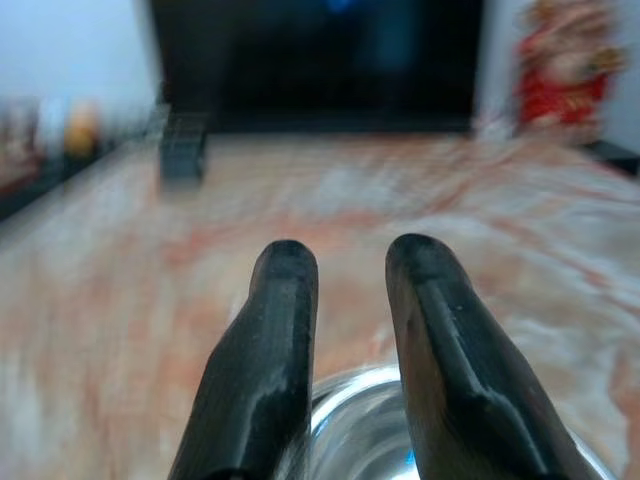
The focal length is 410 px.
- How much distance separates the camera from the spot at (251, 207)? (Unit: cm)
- 54.1 cm
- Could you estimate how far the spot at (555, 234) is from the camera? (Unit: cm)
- 46.3 cm
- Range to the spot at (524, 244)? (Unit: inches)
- 17.5 in
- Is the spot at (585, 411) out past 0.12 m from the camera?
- yes
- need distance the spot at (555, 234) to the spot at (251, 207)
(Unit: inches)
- 14.7 in
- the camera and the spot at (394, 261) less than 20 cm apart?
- yes
